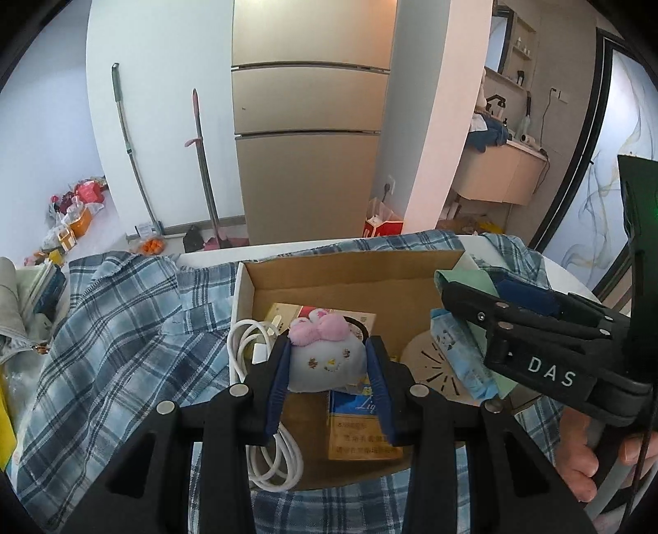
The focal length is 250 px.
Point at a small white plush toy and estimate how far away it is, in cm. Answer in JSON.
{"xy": [327, 356], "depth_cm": 11.1}
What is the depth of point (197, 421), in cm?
6.1
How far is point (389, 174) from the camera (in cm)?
130.7
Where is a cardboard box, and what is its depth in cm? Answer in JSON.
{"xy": [391, 284], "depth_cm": 26.6}
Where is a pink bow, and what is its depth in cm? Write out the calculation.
Position in the image: (330, 327)
Edge pixels: (289, 330), (347, 322)
Size in pixels = √((347 - 289)² + (330 - 322)²) = 59 px
Real size ≈ 2.8 cm
Depth = focal length · real size / size in pixels = 250 · 2.8 / 59 = 11.9 cm
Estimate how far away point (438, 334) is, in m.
0.182
